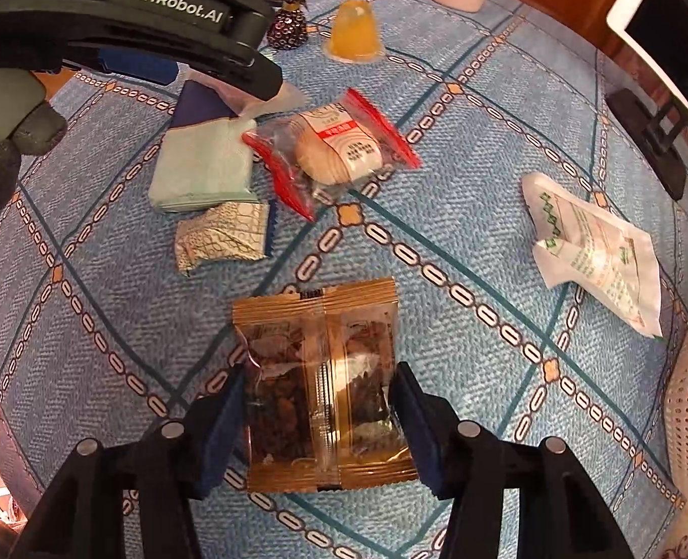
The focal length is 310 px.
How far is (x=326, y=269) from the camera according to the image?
0.134 m

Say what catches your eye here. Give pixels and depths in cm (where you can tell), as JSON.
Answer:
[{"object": "brown see-through snack packet", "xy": [318, 361]}, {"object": "small patterned packet", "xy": [223, 240], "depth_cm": 12.5}, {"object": "white packet", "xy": [595, 250]}]

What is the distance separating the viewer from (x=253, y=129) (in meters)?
0.135

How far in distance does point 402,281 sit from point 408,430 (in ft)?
0.215

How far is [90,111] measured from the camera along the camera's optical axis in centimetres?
16.5

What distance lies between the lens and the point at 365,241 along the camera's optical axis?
138 millimetres

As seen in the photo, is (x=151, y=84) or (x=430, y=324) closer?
(x=430, y=324)

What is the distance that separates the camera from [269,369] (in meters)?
0.105

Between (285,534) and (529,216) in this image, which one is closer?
(285,534)

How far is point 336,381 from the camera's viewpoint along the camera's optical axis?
0.103 m

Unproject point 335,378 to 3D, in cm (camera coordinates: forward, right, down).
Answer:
(10.3, -0.3, 3.4)

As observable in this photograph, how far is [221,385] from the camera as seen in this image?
11.8cm

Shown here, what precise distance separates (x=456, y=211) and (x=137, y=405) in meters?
0.182

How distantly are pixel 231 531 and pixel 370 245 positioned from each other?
5.82 inches

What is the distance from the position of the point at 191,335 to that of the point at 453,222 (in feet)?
0.437

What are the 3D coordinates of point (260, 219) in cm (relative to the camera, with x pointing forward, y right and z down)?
(13.0, -3.6, -2.6)

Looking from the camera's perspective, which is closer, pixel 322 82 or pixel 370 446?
pixel 370 446

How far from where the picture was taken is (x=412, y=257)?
13.7cm
